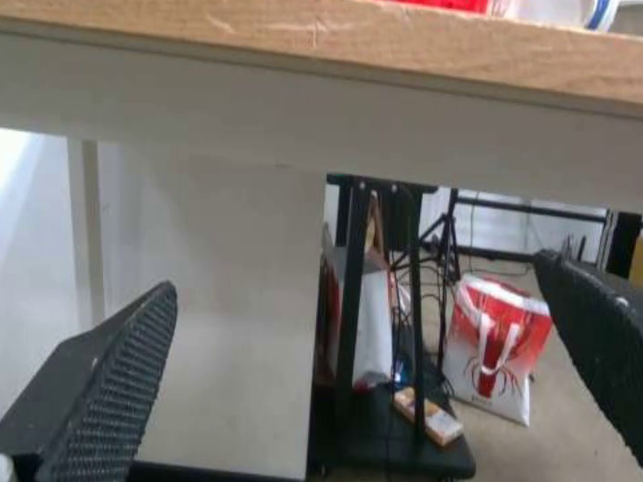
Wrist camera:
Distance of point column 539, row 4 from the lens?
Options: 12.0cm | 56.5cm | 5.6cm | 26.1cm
26.1cm
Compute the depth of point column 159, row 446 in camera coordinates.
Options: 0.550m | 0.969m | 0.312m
0.969m
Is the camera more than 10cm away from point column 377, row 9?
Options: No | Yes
Yes
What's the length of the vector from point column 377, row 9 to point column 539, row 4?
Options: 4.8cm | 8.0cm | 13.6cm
13.6cm
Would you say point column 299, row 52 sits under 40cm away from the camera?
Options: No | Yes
Yes
